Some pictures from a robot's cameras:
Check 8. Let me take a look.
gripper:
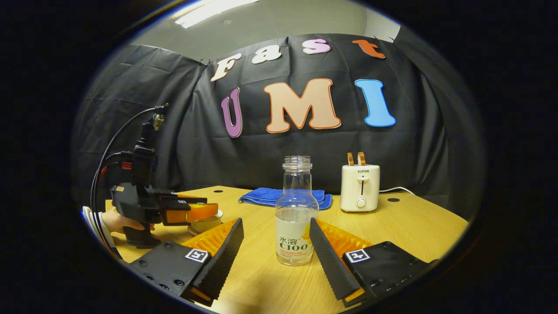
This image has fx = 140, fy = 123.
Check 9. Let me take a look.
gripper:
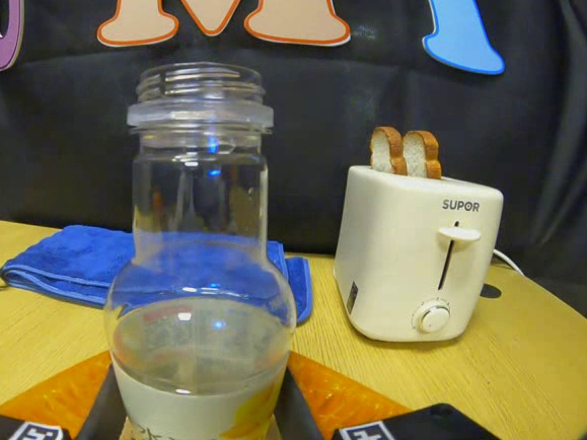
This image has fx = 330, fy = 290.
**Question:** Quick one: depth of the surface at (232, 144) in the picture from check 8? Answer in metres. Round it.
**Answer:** 0.80m

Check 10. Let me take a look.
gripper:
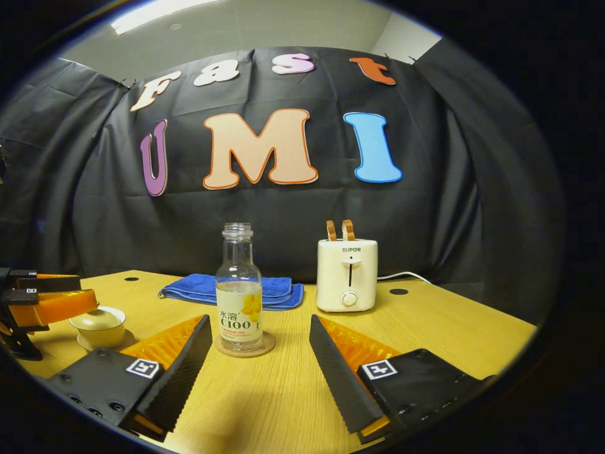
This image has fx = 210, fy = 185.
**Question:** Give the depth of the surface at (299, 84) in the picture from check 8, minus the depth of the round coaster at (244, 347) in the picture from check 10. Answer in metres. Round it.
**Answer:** 0.41m

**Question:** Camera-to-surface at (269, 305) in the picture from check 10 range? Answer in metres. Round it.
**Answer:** 0.39m

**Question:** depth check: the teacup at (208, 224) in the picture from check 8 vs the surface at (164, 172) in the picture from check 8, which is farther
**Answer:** The surface at (164, 172) in the picture from check 8

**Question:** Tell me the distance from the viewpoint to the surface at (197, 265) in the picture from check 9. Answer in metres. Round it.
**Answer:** 0.08m

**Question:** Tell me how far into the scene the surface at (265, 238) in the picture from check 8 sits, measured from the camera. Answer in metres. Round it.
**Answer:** 0.26m

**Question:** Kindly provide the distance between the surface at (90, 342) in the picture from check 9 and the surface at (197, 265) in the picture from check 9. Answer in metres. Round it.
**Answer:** 0.22m

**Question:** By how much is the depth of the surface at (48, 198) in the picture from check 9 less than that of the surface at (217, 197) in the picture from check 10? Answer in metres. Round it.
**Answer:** 0.16m

